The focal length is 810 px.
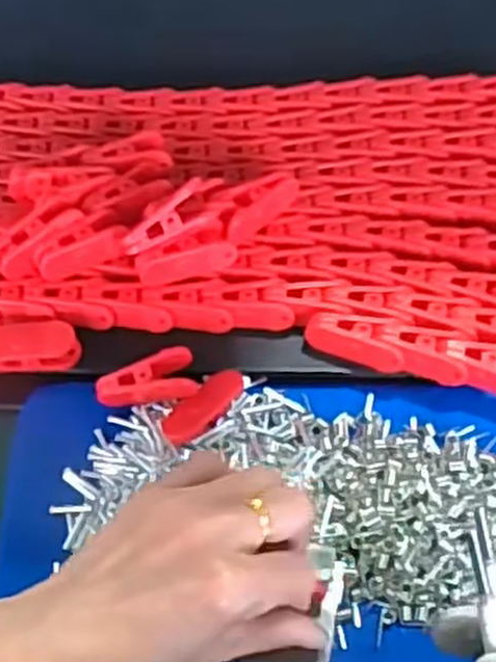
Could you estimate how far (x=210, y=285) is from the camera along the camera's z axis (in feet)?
1.343

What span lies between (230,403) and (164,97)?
0.199m

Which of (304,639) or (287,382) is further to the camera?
(287,382)

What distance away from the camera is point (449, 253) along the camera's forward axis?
42.5 centimetres

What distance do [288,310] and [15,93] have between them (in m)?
0.220

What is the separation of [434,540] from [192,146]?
0.249 meters

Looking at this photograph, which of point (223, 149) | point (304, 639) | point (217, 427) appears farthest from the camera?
point (223, 149)

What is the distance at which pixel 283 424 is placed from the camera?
397 mm

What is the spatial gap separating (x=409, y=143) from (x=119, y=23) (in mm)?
249

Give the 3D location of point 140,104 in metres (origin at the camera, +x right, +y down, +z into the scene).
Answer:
(-0.062, -0.130, 0.481)

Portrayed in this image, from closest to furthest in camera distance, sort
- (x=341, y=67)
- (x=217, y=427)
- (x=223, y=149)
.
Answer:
1. (x=217, y=427)
2. (x=223, y=149)
3. (x=341, y=67)

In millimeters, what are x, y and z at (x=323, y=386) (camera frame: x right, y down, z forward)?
(38, 28, 411)

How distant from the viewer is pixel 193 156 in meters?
0.458

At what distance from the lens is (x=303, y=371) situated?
16.26 inches

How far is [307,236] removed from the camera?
0.429 m

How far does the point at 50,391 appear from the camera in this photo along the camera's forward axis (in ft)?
1.336

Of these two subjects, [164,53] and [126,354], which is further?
[164,53]

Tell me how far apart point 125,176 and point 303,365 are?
13.3cm

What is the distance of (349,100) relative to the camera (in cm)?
48.5

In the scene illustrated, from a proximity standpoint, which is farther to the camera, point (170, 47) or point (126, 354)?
point (170, 47)

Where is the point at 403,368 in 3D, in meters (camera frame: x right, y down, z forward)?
(0.075, 0.018, 0.394)

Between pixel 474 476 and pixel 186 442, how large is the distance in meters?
0.134

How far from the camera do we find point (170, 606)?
270 millimetres
